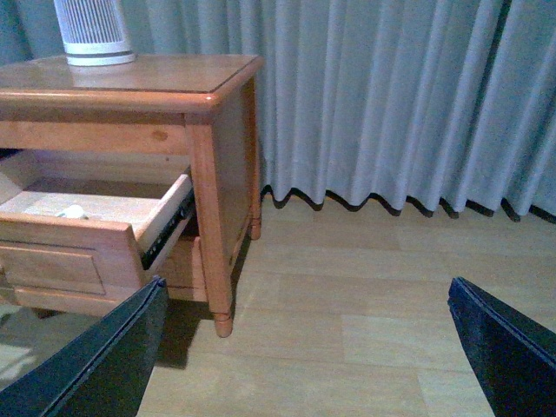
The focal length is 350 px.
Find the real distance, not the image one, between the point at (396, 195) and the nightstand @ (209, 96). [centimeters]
About 81.9 centimeters.
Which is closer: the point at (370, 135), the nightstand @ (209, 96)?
The nightstand @ (209, 96).
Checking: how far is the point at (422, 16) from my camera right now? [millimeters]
About 847 millimeters.
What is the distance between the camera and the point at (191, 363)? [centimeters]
About 67.2 centimeters.
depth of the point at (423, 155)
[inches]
About 42.0 inches.
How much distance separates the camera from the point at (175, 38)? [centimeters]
About 90.7 centimeters.
